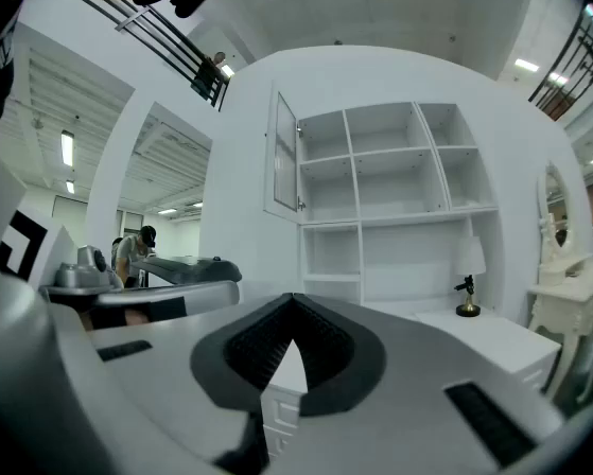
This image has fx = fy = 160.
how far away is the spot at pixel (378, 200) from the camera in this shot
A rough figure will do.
approx. 35 in

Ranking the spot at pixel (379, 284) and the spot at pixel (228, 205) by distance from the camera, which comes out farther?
the spot at pixel (228, 205)

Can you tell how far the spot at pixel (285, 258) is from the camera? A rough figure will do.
approx. 42 in

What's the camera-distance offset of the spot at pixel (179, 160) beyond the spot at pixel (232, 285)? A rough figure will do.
approx. 84 in

